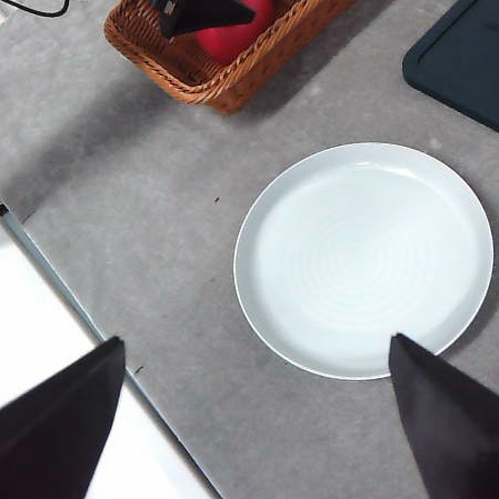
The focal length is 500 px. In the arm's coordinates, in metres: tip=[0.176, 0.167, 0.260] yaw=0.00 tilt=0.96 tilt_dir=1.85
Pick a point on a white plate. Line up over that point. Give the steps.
White plate: pixel (365, 257)
Where the gripper would land: (392, 464)
Offset right in the picture: about 0.000 m
Offset up in the picture: about 0.140 m
Picture right, in the arm's axes = (cos(yaw), sin(yaw)) = (cos(0.00), sin(0.00)) = (1.000, 0.000)
Picture up, in the arm's axes = (-sin(yaw), cos(yaw)) = (0.000, 1.000)
Move = offset right * picture right + offset up * picture up = 0.000 * (1.000, 0.000) + 0.140 * (0.000, 1.000) = (0.000, 0.140) m
Goal = tip + move = (0.176, 0.167) + (0.000, 0.140) = (0.176, 0.307) m
Length of the move = sqrt(0.000^2 + 0.140^2) = 0.140 m
Lined up before moving (within 0.02 m)? 0.140 >= 0.02, so no
